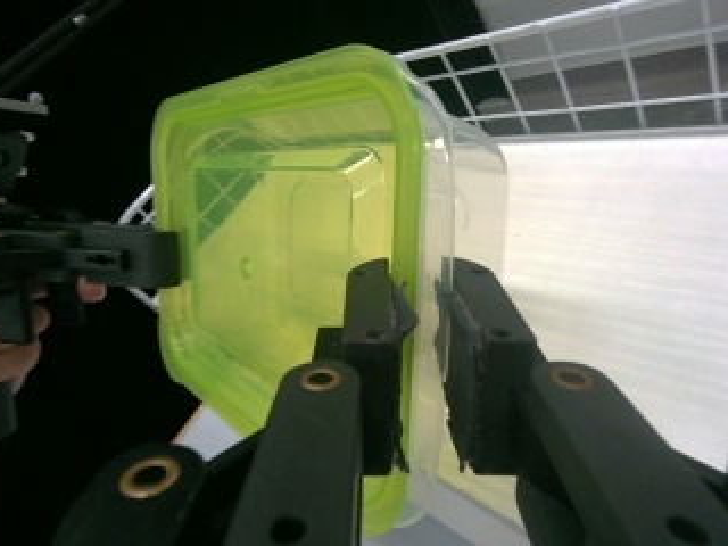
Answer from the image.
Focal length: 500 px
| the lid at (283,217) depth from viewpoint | 19.3 cm |
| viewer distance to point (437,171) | 9.8 cm |
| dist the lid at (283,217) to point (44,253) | 11.0 cm |
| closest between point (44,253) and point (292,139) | Point (292,139) |
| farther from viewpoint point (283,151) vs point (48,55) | Point (48,55) |
